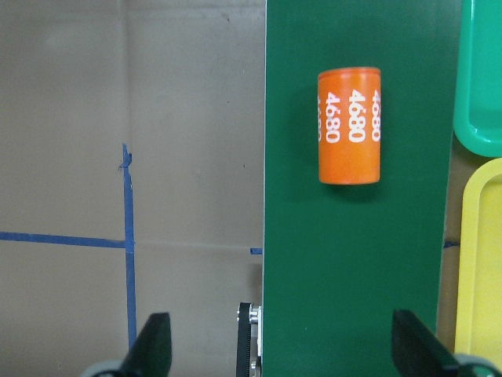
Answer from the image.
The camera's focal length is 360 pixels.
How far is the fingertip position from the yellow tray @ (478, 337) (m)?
0.317

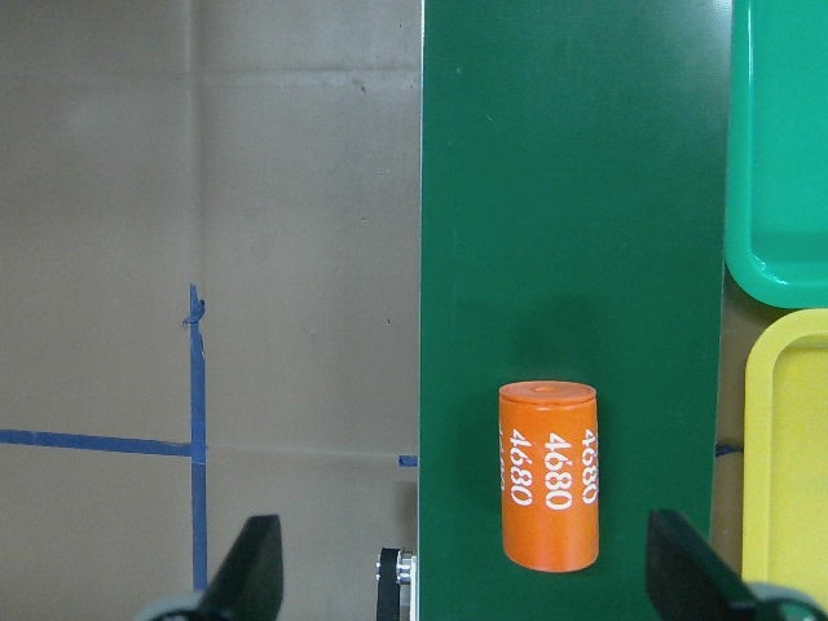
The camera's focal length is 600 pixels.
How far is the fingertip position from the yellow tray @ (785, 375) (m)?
0.284

